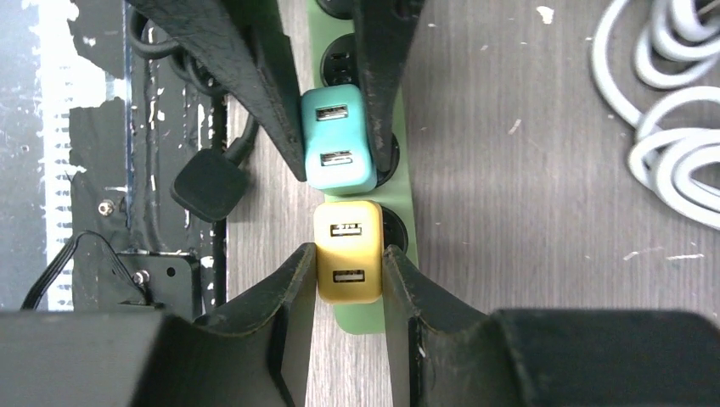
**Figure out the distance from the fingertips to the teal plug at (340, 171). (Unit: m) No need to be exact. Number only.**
0.03

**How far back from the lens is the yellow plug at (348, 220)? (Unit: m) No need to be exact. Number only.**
0.14

